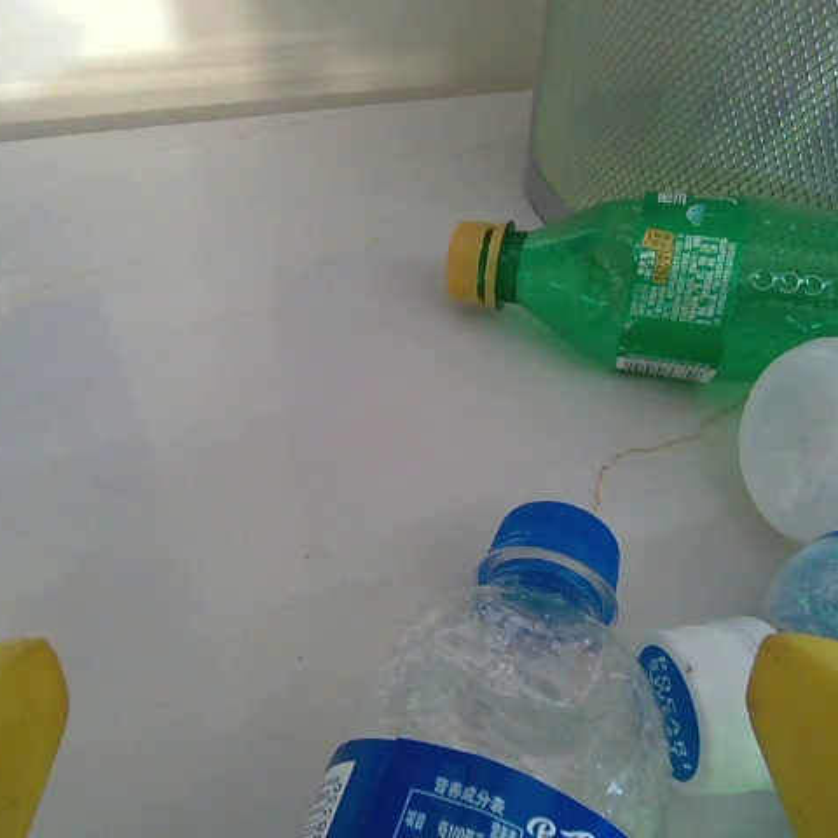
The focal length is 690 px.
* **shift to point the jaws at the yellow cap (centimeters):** 2.4 to the right and 1.6 up
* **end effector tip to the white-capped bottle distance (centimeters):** 6.0
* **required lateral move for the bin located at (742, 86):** right
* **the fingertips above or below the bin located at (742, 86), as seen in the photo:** below
